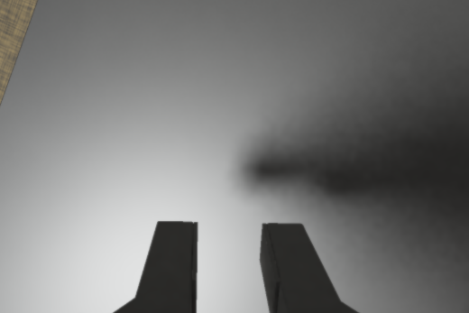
Q: sideways and vertical correction to aim the gripper at the surface at 245,22?
A: right: 0.7 centimetres, up: 5.0 centimetres
Q: In gripper-forward terms, how far away is the surface at 84,233 from the tips?
A: 4.2 centimetres
Q: For the next grasp on the surface at 84,233, shift left or shift right?
A: left
Q: What's the forward offset of the surface at 245,22 from the fingertips along the tool axis?
A: 5.3 centimetres
